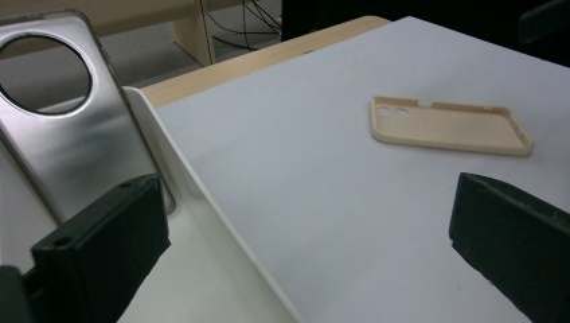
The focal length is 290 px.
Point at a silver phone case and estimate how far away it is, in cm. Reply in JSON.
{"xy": [81, 147], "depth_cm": 20.9}
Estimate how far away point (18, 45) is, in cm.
121.9
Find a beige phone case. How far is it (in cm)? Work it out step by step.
Location: (446, 125)
Endpoints: (370, 118), (525, 133)
Size in pixels = √((525 - 370)² + (133 - 118)²) = 156 px
Physical size ≈ 17.2 cm
Depth = focal length × physical size / size in pixels = 290 × 17.2 / 156 = 32.0 cm
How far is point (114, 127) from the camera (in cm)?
21.9
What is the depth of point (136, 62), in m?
1.877
